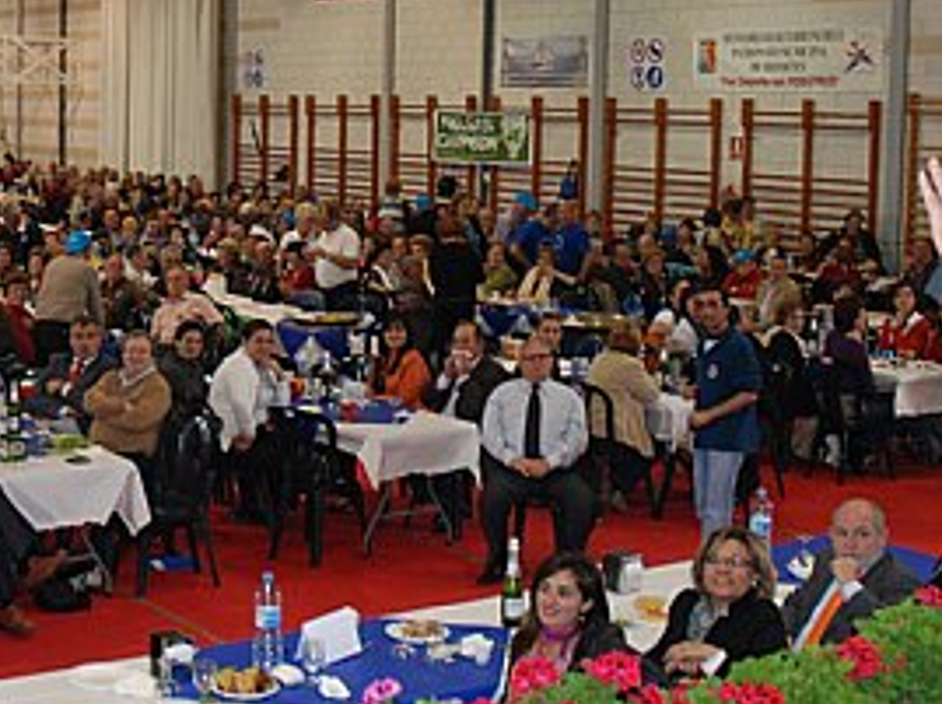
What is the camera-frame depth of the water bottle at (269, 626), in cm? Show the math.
Opposite edges: (268, 569), (270, 671)
True size parallel to the image plane ≈ 31.3 cm
Apparent size = √((270 − 268)² + (671 − 569)²) = 102 px
Focal length ≈ 1820 px
Depth = focal length × true size ÷ apparent size = 1820 × 31.3 ÷ 102 = 558.5 cm
